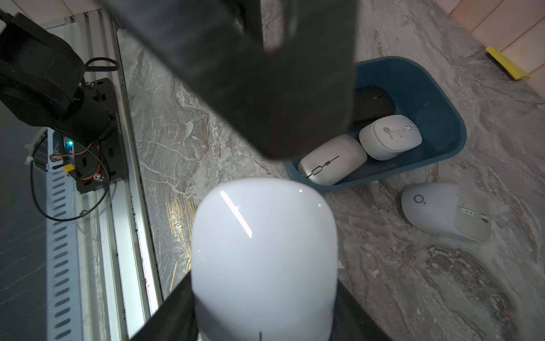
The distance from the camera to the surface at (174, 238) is 26.6 centimeters.
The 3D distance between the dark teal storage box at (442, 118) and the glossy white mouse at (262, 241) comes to 34.0 centimeters.
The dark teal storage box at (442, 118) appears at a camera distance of 27.2 centimeters.
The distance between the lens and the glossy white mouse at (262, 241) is 7.1 centimeters.
